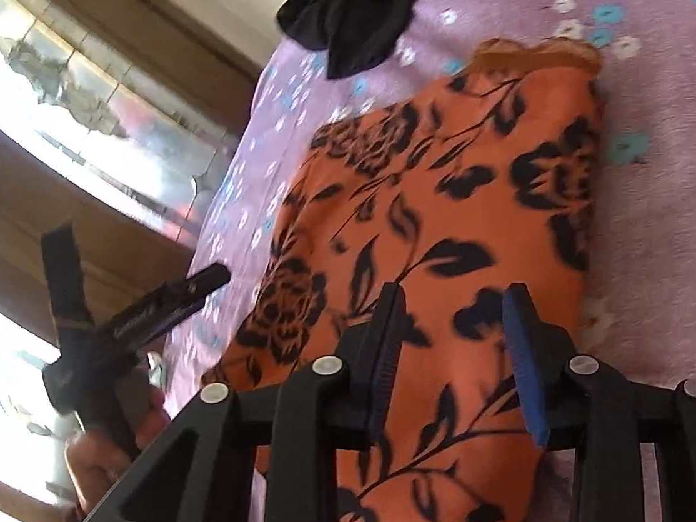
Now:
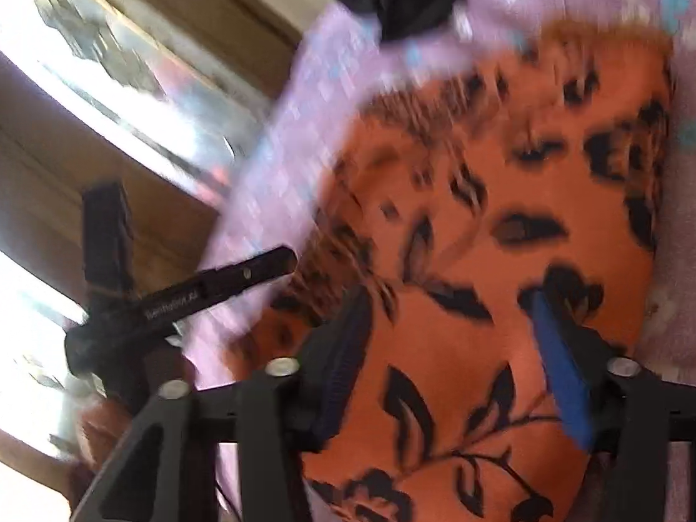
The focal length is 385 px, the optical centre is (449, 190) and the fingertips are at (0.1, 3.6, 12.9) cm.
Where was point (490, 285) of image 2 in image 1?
[428, 312]
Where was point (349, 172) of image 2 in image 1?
[300, 205]
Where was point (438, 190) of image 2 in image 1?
[379, 221]
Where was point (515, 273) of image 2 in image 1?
[449, 299]
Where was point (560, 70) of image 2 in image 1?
[488, 94]
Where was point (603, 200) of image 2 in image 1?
[530, 222]
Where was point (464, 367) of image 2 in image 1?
[412, 388]
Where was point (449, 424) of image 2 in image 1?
[405, 440]
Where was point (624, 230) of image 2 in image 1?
[550, 250]
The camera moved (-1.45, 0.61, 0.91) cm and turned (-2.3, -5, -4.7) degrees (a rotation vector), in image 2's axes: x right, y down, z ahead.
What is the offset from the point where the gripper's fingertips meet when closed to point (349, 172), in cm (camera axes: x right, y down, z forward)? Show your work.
Same point in image 1: (300, 205)
Lens distortion: too large to triangulate
Depth ≈ 25.5 cm
Right of the camera ≈ -6.8 cm
Down from the camera ≈ -1.2 cm
From the fingertips = (right, down, depth) - fingertips = (-6.8, -1.2, 25.5) - (0.1, 3.6, 12.9) = (-6.9, -4.8, 12.6) cm
If I closed now, would that point be between the fingertips? no
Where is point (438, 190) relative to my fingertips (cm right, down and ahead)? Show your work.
Same point in image 1: (379, 221)
Lens distortion: too large to triangulate
Depth ≈ 18.6 cm
Right of the camera = (x - centre x) × depth / focal length = (438 - 449) × 18.6 / 385 = -0.5 cm
Down from the camera = (y - centre y) × depth / focal length = (190 - 190) × 18.6 / 385 = 0.0 cm
From the fingertips = (right, down, depth) - fingertips = (-0.5, 0.0, 18.6) - (0.1, 3.6, 12.9) = (-0.6, -3.6, 5.7) cm
If I closed now, would that point be between the fingertips? no
